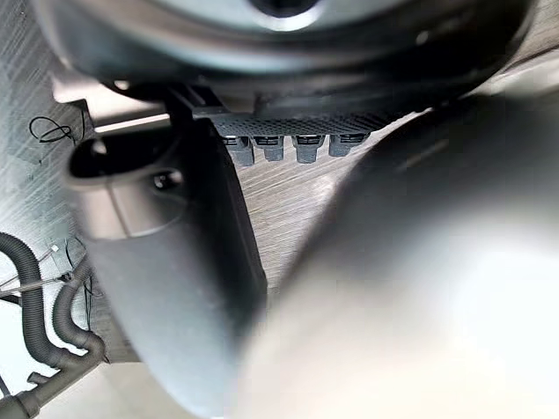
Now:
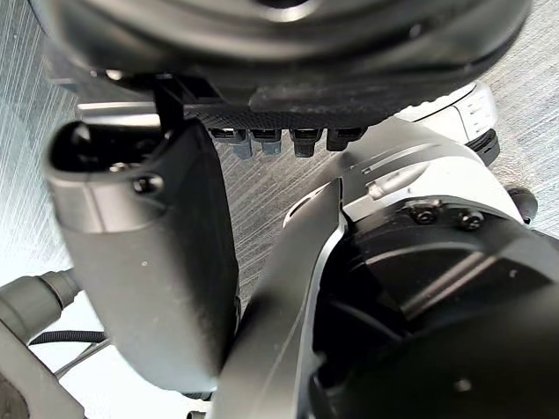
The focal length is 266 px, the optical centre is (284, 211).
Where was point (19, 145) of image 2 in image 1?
[2, 102]
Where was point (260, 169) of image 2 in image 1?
hidden
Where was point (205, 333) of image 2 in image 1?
on the gripper
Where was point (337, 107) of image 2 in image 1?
on the gripper
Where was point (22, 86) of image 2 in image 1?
[18, 56]
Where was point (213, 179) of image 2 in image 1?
on the gripper
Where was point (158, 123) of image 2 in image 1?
moved
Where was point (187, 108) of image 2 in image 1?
on the gripper
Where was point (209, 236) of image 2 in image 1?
on the gripper
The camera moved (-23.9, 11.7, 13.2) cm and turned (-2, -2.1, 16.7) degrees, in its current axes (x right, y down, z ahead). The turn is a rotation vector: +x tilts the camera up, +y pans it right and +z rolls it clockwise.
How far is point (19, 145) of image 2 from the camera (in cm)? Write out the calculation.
Same point in image 1: (2, 102)
Lens distortion: too large to triangulate
Depth ≈ 106.7 cm
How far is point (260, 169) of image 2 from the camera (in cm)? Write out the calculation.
Same point in image 1: hidden, so can't triangulate
Depth ≈ 76.5 cm
